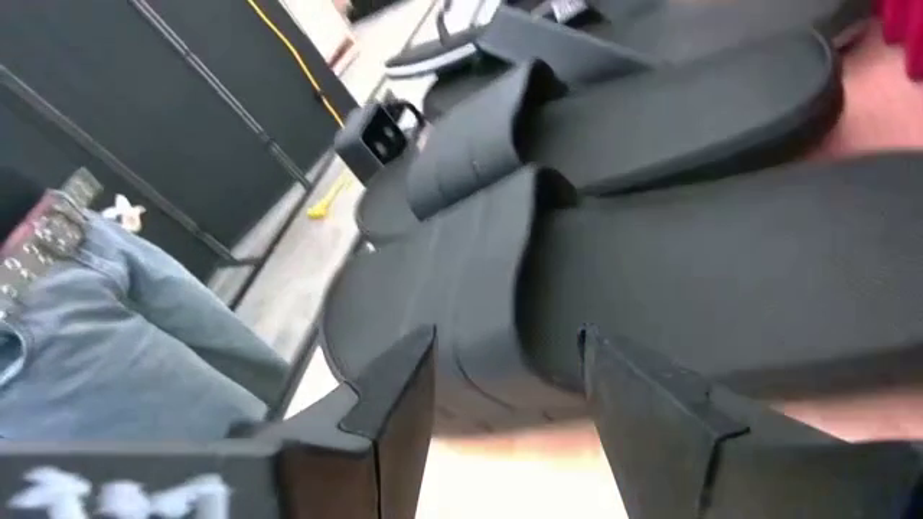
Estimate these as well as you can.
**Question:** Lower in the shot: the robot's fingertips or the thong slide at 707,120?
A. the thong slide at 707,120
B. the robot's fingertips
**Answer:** B. the robot's fingertips

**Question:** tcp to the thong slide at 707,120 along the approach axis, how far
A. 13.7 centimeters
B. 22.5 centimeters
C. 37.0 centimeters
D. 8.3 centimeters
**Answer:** A. 13.7 centimeters

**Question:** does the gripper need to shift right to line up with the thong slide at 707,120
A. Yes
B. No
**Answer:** A. Yes

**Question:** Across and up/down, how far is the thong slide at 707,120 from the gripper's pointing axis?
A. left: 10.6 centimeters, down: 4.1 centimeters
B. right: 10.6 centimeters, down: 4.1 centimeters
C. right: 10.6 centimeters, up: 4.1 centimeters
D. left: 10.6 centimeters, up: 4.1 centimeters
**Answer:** C. right: 10.6 centimeters, up: 4.1 centimeters

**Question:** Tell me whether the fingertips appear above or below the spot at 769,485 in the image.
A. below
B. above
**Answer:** B. above

